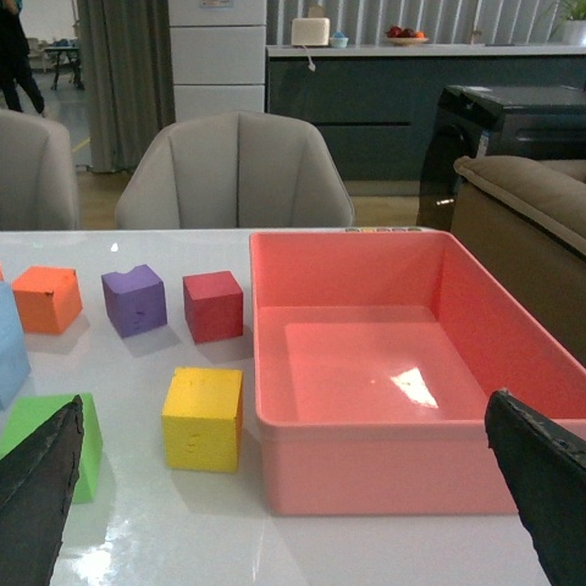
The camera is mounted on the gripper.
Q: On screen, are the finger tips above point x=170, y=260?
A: No.
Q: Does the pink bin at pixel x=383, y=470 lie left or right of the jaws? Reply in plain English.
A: Right for the pink bin at pixel x=383, y=470.
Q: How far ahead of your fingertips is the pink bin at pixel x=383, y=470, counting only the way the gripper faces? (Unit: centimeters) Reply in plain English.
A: Approx. 15.6 centimeters.
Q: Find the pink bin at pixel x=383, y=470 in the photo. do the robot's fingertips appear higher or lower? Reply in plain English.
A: The robot's fingertips are higher in the photo.
